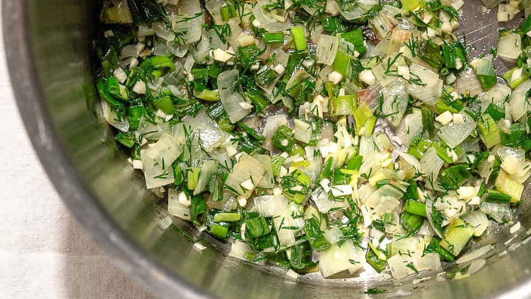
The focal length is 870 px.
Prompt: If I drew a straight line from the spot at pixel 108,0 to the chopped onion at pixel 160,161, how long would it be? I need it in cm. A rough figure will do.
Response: It comes to 6 cm.

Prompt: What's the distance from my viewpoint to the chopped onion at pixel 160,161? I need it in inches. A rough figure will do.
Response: Roughly 11 in.

